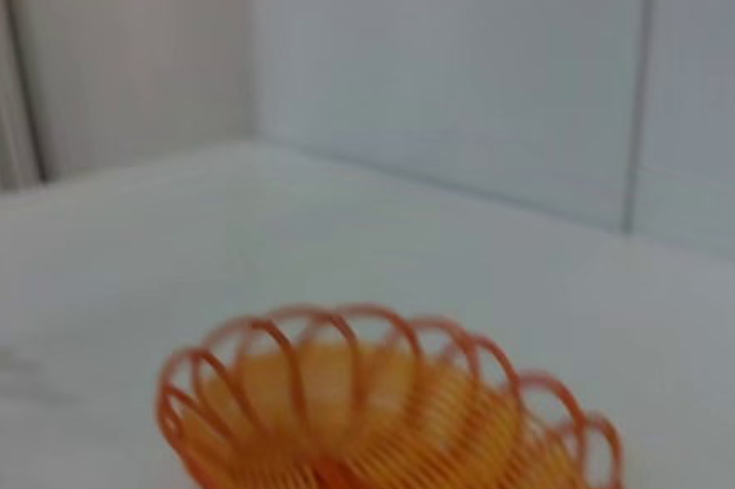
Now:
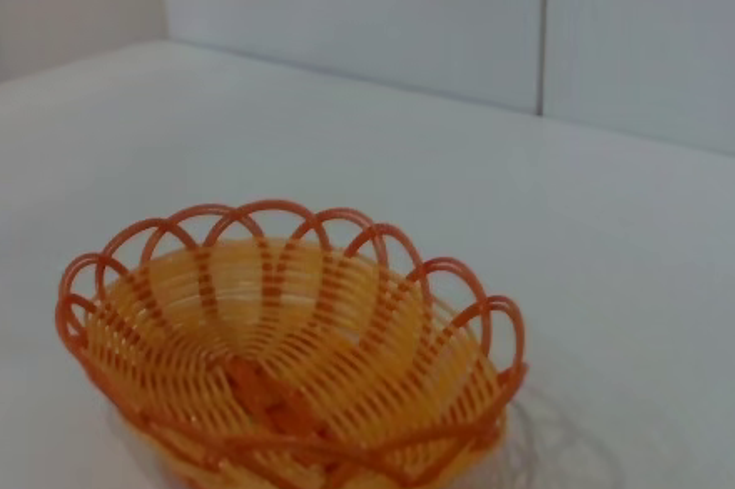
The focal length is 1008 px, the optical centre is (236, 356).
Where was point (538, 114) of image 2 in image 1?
[625, 230]
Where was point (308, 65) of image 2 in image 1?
[389, 171]
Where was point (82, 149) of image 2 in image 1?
[168, 241]
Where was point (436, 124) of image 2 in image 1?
[517, 234]
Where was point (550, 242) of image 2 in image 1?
[635, 357]
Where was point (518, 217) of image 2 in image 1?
[602, 330]
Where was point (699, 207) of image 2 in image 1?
out of view
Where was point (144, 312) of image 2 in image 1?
[237, 408]
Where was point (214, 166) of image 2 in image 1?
[297, 263]
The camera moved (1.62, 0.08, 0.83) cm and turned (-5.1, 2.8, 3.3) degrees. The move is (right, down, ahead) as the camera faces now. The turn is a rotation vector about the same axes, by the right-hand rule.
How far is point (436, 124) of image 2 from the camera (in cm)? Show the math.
In image 1: (517, 234)
Lens distortion: small
With the camera's turn undone = (517, 234) rotated by (5.1, -2.8, -3.3) degrees = (458, 129)
Disparity in x = 458 - 436 = 22 px
Pixels from centre = 458 - 236 = 222 px
Depth = (focal length × move right - pixels from centre × move ahead) / disparity = (1008 × 1.62 - 222 × 0.83) / 22 = (1632.96 - 184.26) / 22 = 1448.7 / 22 = 65.9 cm
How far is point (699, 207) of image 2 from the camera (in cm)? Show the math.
In image 1: out of view, so can't triangulate
Estimated depth ≈ 52.9 cm
